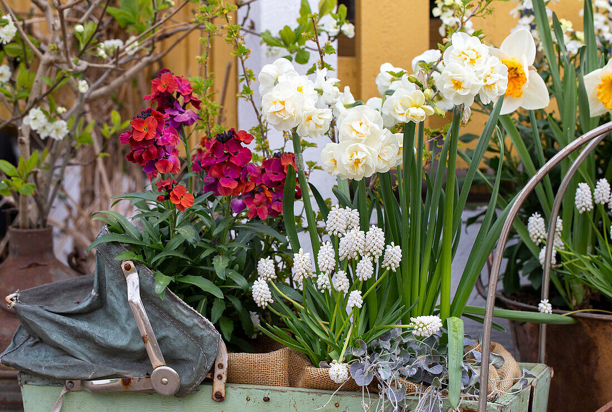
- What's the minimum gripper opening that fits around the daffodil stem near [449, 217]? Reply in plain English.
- Approximately 0.8 cm.
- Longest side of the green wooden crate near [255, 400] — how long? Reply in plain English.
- 57.2 cm.
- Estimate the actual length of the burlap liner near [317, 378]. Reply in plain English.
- Best guess, 32.0 cm.
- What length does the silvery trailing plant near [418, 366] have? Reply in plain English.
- I make the silvery trailing plant near [418, 366] about 22.6 cm.
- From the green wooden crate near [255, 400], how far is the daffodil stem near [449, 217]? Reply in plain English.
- Roughly 29.1 cm.
